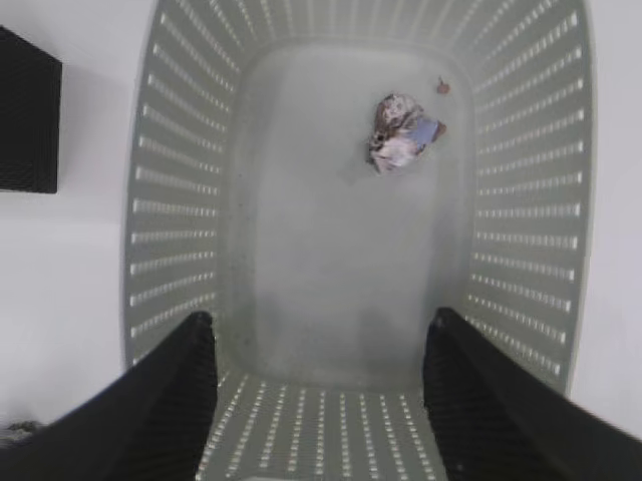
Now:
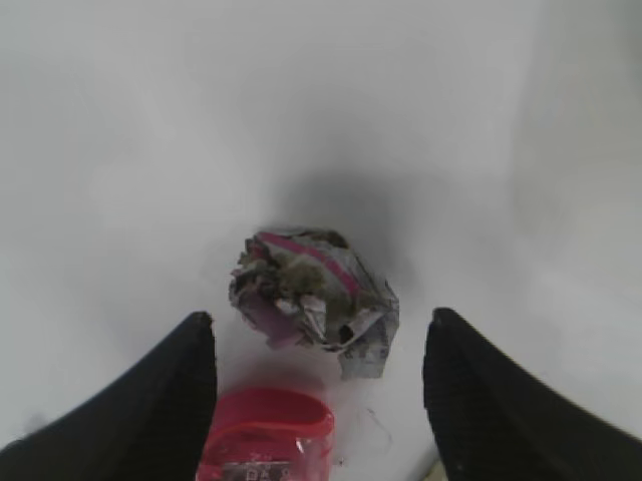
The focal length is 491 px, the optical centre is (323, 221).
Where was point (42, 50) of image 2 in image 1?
out of view
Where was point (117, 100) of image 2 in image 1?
out of view
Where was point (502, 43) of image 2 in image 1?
[96, 309]
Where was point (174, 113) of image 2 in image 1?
out of view
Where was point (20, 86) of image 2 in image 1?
out of view
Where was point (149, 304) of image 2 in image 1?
out of view
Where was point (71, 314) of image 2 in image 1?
out of view
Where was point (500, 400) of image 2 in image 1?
on the gripper
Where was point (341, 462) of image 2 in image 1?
out of view
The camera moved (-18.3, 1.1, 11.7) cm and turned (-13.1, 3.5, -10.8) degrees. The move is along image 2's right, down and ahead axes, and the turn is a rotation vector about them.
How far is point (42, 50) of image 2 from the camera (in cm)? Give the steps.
Same point in image 1: out of view, so can't triangulate
Depth by eye ≈ 13.0 cm
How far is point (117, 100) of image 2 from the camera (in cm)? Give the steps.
Same point in image 1: out of view, so can't triangulate
Depth by eye ≈ 13.3 cm
